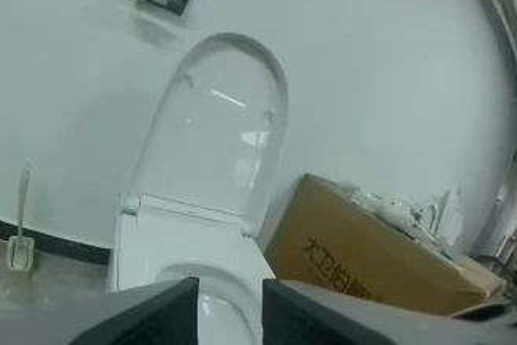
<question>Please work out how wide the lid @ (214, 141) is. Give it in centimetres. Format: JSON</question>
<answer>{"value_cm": 35.7}</answer>
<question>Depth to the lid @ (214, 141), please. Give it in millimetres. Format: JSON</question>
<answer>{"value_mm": 637}</answer>
